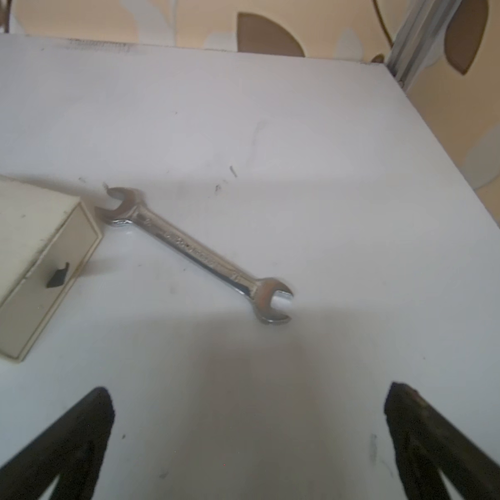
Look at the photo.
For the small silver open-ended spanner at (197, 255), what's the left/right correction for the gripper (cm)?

left: 3cm

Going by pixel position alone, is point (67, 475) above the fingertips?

no

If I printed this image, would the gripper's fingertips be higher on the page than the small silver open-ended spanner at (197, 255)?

no

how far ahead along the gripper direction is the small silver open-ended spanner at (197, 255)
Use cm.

10cm

